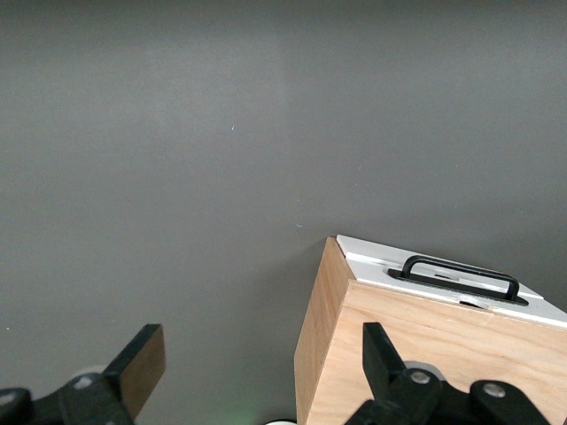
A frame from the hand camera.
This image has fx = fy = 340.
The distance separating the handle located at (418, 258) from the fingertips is 361 millimetres.
